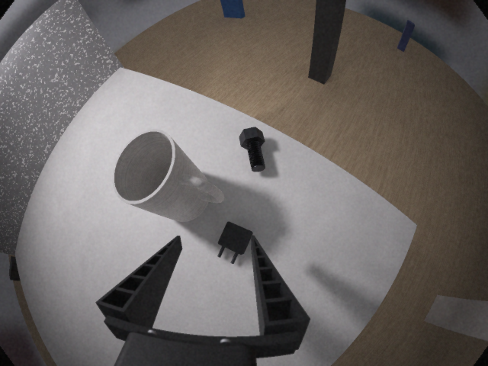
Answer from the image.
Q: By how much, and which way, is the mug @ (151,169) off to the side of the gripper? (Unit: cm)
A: Close to 9.9 cm left.
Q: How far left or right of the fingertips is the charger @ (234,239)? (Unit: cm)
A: 1.7 cm right, roughly.
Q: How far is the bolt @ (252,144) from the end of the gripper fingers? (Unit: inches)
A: Around 5.7 in, I'd say.
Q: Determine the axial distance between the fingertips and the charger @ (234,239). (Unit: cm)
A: About 4.7 cm.
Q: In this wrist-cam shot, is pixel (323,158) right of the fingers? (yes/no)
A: yes
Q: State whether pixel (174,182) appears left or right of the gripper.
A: I'd say left.
